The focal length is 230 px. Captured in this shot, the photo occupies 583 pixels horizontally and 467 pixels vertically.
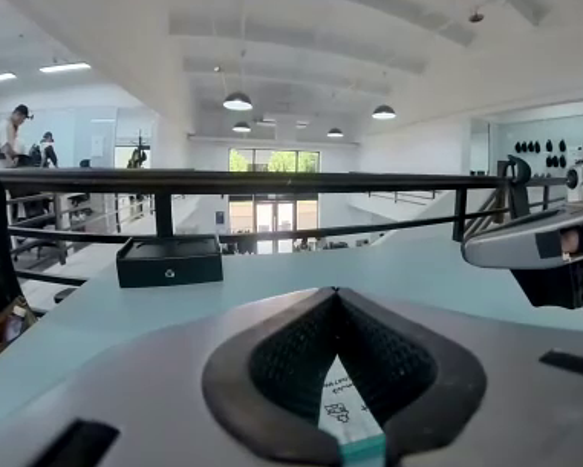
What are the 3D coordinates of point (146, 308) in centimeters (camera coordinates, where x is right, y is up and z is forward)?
(-29.7, -16.2, 46.0)

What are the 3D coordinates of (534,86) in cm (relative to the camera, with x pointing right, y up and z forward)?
(418.3, 232.4, 209.0)

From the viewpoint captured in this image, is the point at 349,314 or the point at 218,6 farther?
the point at 218,6

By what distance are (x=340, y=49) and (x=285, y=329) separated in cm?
526.5

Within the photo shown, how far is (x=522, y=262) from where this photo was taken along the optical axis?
12.0 cm

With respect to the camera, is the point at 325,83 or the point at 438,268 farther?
the point at 325,83

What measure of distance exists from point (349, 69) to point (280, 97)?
6.515ft

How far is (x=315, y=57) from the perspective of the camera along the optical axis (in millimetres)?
4040

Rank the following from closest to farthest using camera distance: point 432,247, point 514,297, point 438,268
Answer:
point 514,297, point 438,268, point 432,247

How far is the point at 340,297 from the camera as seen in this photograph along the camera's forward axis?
106mm

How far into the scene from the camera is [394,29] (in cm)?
295.5

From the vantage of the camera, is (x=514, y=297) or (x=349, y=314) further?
(x=514, y=297)

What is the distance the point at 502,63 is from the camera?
2.425 m

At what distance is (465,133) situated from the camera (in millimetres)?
3800

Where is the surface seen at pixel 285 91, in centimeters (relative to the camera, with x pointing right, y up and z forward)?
(-26.8, 358.6, 520.3)

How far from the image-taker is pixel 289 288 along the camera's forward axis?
0.566m

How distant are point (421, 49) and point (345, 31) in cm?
178.8

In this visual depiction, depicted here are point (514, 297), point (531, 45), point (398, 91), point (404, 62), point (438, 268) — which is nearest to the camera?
point (514, 297)

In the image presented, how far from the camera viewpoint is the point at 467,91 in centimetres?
332.7

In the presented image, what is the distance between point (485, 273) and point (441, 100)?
5.395 meters

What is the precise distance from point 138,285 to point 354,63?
5.557 m

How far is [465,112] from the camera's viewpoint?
351.3cm

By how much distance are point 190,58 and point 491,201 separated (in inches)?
272.02
